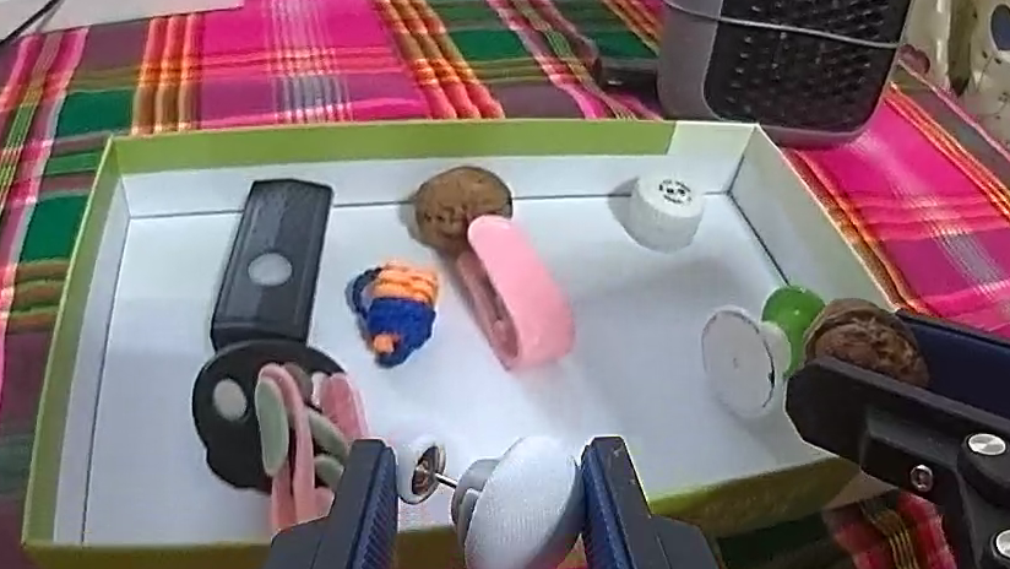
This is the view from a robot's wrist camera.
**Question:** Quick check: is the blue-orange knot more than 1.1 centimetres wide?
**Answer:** Yep.

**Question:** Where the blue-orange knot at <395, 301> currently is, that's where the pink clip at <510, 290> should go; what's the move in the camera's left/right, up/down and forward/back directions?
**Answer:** 3.2 centimetres left; 0.3 centimetres down; 0.2 centimetres back.

